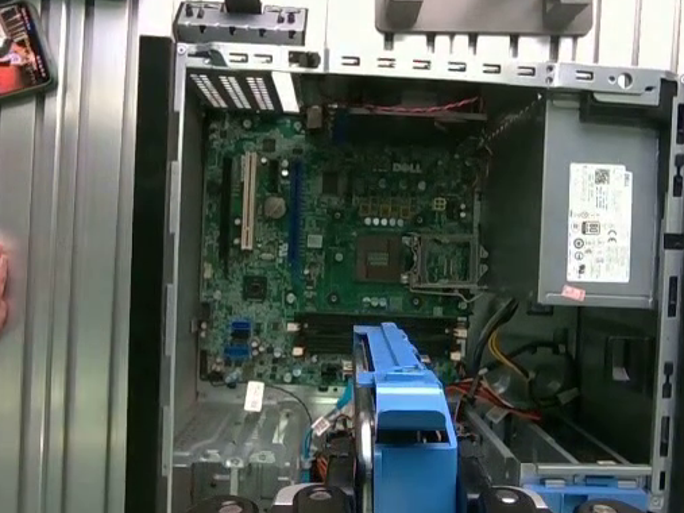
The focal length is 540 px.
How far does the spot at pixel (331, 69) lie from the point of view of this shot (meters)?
0.330 meters
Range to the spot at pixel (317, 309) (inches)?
19.1 inches
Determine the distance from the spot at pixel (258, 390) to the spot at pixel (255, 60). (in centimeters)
25.4 centimeters
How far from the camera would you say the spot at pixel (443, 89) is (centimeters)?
33.8 centimeters
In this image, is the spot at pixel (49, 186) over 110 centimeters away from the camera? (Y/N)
N
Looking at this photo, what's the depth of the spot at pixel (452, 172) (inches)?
19.2 inches
